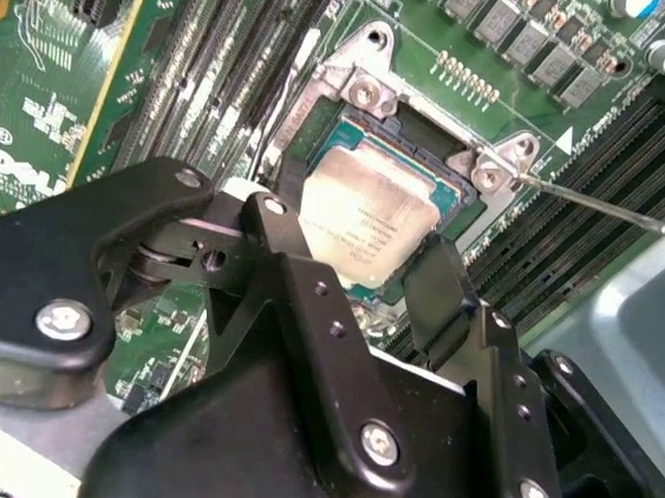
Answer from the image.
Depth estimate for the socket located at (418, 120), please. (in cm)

Depth: 14.1 cm.

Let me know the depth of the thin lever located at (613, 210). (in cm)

Depth: 11.1 cm.

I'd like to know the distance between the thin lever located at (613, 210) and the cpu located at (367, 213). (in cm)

My estimate is 6.7 cm.

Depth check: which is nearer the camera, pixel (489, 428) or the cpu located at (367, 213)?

Pixel (489, 428), it seems.

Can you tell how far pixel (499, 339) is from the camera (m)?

The depth is 0.109 m.

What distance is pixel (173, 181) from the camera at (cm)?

9.9 cm or so.

